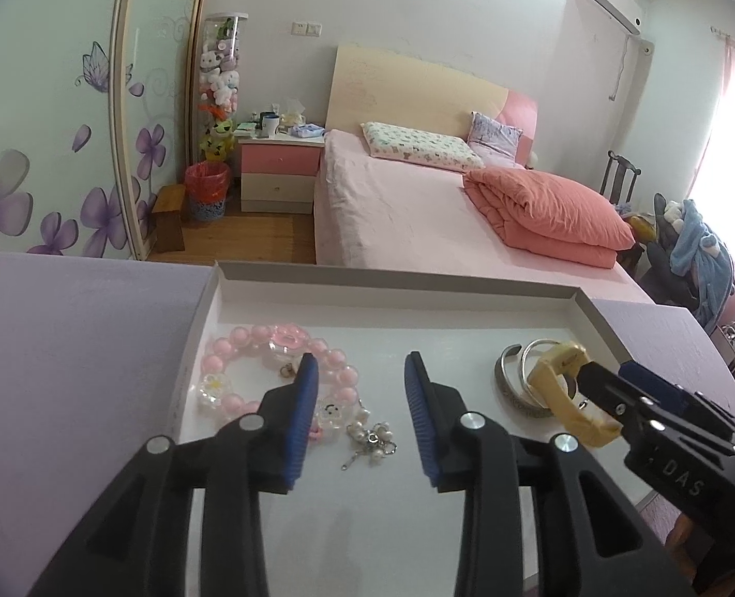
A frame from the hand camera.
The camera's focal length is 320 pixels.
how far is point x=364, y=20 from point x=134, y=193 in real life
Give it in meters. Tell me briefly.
About 1.58 m.
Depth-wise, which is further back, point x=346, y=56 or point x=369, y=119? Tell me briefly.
It would be point x=369, y=119.
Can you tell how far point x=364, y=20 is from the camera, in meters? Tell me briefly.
About 1.34 m from the camera.
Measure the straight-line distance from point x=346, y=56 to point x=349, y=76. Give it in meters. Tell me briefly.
Around 0.13 m.
